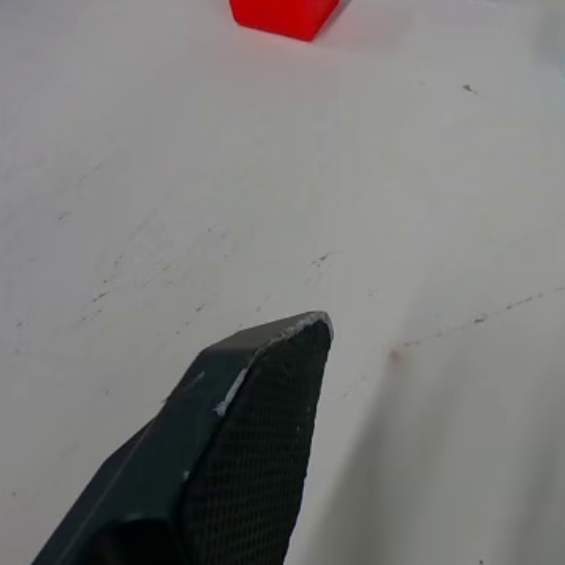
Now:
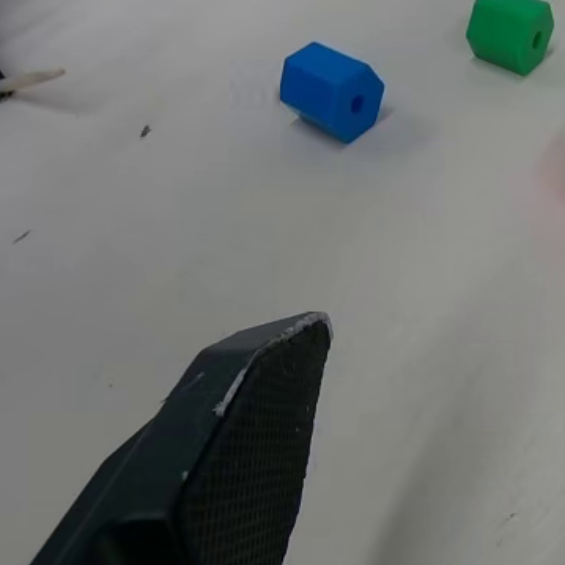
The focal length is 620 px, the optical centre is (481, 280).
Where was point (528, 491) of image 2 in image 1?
[121, 266]
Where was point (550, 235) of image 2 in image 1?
[204, 44]
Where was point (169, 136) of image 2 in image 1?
out of view
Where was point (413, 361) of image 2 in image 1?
[17, 162]
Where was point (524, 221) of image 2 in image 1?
[180, 34]
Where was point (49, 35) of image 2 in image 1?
out of view
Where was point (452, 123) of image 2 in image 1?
out of view
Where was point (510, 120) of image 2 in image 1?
out of view
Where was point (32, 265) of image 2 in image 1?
out of view
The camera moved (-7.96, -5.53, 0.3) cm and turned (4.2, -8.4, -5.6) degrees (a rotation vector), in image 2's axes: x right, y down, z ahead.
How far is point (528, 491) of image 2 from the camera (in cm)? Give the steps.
Match in image 1: (121, 266)
Lens distortion: small
With the camera's turn undone = (121, 266) rotated by (-4.2, 8.4, 5.6) degrees = (235, 282)
Disparity in x = 235 - 528 = -293 px
Pixels from centre = 235 - 481 = -246 px
Depth = (focal length * move right - pixels from centre * move ahead) / disparity = (620 * (-7.96) - (-246) * 0.3) / (-293) = (-4935.2 - (-73.8)) / (-293) = -4861.4 / (-293) = 16.6 cm
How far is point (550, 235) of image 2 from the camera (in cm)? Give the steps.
Match in image 1: (204, 44)
Lens distortion: small
With the camera's turn undone = (204, 44) rotated by (-4.2, 8.4, 5.6) degrees = (332, 85)
Disparity in x = 332 - 550 = -218 px
Pixels from centre = 332 - 481 = -149 px
Depth = (focal length * move right - pixels from centre * move ahead) / disparity = (620 * (-7.96) - (-149) * 0.3) / (-218) = (-4935.2 - (-44.7)) / (-218) = -4890.5 / (-218) = 22.4 cm
